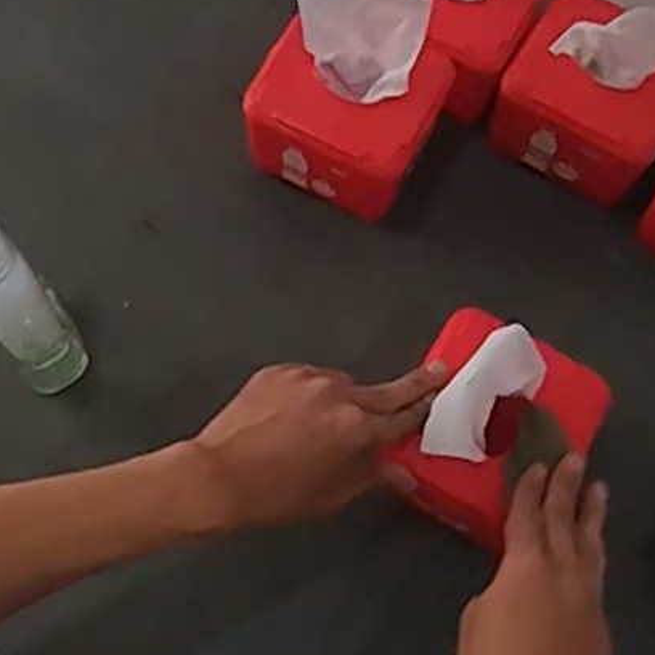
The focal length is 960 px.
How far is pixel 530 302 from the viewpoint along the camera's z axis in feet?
2.431

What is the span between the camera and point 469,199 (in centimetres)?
76.3

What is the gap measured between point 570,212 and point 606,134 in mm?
78

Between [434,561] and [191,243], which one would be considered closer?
[434,561]

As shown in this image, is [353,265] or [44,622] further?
[353,265]

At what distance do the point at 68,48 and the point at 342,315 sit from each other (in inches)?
13.00

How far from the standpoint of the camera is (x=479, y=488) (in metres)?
0.610

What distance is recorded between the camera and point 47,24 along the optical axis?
0.801 meters

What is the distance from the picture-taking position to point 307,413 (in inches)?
21.23

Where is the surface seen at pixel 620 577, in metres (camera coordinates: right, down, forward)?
(0.206, 0.176, 0.678)

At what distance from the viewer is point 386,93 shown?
688 millimetres

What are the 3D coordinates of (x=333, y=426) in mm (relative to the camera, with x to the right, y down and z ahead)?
(3, 55, 540)

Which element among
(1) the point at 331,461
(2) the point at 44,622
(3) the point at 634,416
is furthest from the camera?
(3) the point at 634,416

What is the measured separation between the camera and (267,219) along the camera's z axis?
748mm

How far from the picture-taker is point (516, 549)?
1.717 feet

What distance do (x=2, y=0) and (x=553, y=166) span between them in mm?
476

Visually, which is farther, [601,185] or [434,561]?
[601,185]

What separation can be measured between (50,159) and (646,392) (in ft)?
1.703

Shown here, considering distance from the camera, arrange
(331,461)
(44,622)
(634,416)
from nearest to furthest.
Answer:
1. (331,461)
2. (44,622)
3. (634,416)

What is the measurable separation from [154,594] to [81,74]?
17.12 inches

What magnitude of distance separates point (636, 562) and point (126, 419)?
14.74 inches

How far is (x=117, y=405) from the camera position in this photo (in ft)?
2.256

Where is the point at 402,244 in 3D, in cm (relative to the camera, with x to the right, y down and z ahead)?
(5.8, -6.5, 75.2)
